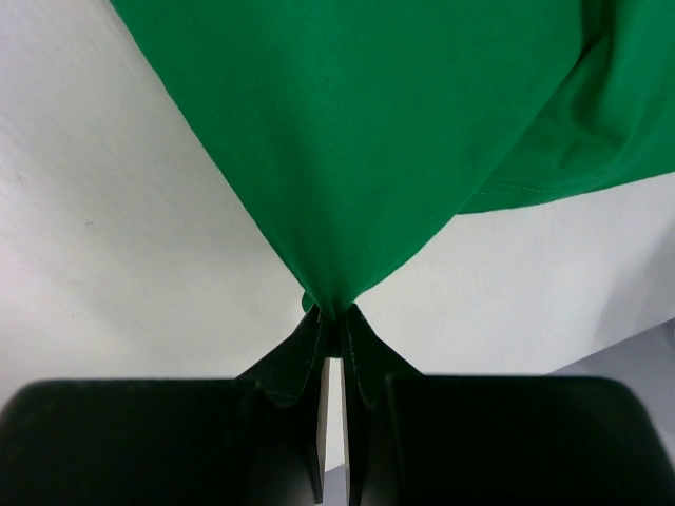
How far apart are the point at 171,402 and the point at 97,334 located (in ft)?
0.536

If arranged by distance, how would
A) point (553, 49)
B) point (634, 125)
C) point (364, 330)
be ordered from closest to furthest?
point (364, 330) < point (553, 49) < point (634, 125)

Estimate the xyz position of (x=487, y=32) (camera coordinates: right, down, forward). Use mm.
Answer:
(47, -67, 126)

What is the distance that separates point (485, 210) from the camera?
0.180 m

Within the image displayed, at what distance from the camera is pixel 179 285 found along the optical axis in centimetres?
16.4

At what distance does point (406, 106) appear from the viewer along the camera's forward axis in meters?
0.139

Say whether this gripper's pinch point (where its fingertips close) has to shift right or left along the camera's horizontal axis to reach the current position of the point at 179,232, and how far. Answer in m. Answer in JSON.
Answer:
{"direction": "left", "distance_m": 0.054}

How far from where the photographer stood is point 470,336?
266 millimetres

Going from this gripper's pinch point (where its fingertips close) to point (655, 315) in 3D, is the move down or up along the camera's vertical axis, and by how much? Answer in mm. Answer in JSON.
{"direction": "down", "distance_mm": 32}

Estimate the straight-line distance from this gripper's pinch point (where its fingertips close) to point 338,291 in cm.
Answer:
0.7

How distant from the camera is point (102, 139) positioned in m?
0.117

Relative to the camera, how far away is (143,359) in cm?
18.9

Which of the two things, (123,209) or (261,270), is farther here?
(261,270)

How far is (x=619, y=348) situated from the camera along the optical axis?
40.0 centimetres

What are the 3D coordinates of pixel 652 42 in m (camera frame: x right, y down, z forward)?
(0.105, -0.069, 0.135)

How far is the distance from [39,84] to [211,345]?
128 millimetres

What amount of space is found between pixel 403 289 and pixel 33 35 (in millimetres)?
169

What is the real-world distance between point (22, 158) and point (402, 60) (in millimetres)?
114

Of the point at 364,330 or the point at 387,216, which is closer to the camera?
the point at 364,330

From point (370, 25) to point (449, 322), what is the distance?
6.91 inches

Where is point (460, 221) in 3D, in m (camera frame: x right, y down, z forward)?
(0.057, -0.013, 0.186)

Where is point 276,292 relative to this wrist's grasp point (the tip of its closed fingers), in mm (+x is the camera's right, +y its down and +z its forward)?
(-25, -3, 34)

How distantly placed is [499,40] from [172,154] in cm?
10.7

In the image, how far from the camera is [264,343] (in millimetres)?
207

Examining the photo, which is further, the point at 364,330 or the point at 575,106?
the point at 575,106

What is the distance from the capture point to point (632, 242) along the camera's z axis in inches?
9.58

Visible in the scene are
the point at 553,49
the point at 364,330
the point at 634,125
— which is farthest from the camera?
the point at 634,125
